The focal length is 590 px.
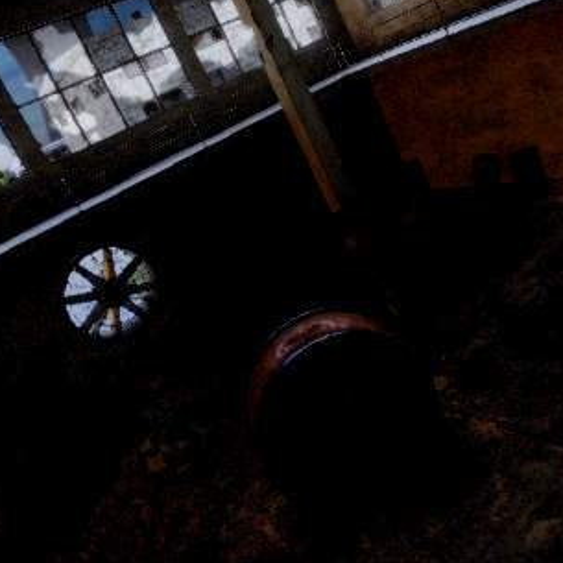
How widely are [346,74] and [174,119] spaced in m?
4.02

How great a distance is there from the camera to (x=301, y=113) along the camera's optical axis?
11359mm

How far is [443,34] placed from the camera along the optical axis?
10.5 meters

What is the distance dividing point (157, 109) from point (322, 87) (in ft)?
148

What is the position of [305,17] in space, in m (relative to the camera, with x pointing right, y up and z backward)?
(1.75, 18.84, -40.01)

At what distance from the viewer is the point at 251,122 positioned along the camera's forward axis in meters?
11.6

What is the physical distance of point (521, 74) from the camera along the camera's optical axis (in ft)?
39.2

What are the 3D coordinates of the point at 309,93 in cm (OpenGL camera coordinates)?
(57, 379, -1140)

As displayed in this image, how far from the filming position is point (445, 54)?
13202 mm

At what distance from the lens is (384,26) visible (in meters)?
14.2

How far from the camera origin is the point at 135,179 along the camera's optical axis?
11.4 meters

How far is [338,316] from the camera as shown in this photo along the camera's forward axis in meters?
6.97

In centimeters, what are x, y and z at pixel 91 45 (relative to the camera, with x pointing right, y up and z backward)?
(-1098, 1382, -3349)

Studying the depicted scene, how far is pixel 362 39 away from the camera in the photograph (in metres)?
15.1
